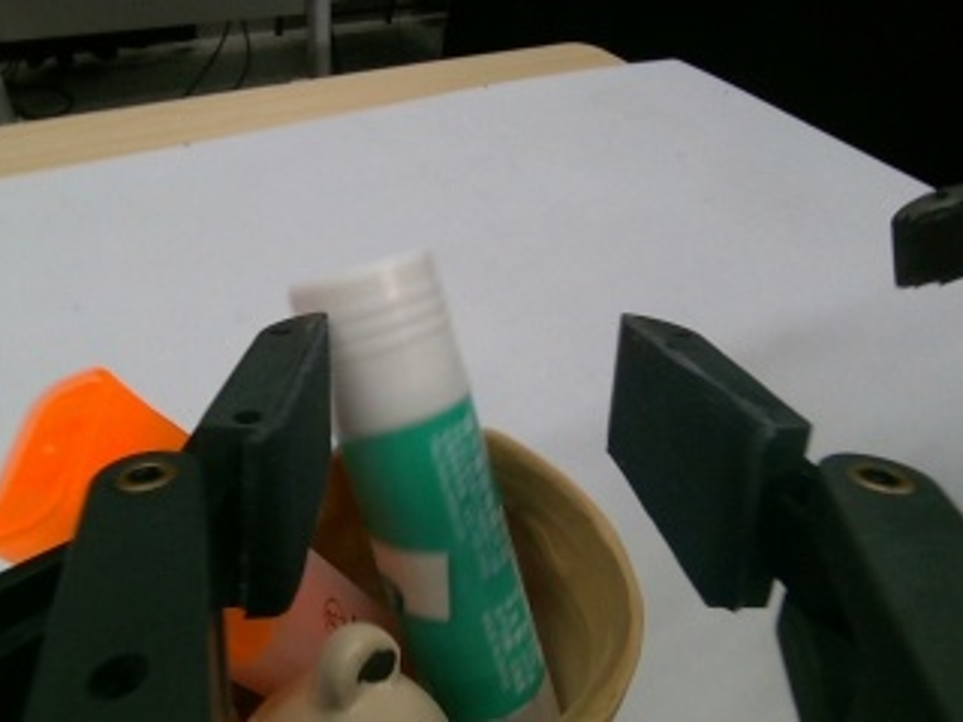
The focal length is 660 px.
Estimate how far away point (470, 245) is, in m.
0.312
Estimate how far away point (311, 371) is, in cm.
8.7
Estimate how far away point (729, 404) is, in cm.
7.5
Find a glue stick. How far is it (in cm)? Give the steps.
Location: (410, 443)
Opposite edges: (366, 521), (492, 480)
Size in pixels = √((492 - 366)² + (521 - 480)²) = 133 px
True size ≈ 2.1 cm
Distance from the camera = focal length × true size / size in pixels = 660 × 2.1 / 133 = 10.4 cm
